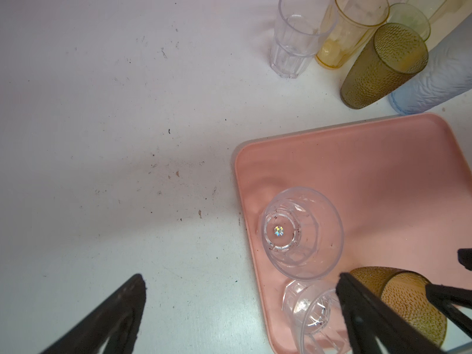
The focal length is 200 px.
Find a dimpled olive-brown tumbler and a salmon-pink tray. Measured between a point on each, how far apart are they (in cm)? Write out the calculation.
Dimpled olive-brown tumbler: pixel (391, 59), depth ≈ 27.6 cm
Salmon-pink tray: pixel (390, 170), depth ≈ 31.8 cm
Difference in the image plane ≈ 14.6 cm
Depth difference = 31.8 - 27.6 = 4.2 cm
Total distance = √(difference in the image plane² + depth difference²) = √(14.6² + 4.2²) = 15.2 cm
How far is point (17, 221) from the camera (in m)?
0.252
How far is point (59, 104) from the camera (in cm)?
29.5
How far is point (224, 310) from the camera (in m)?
0.250
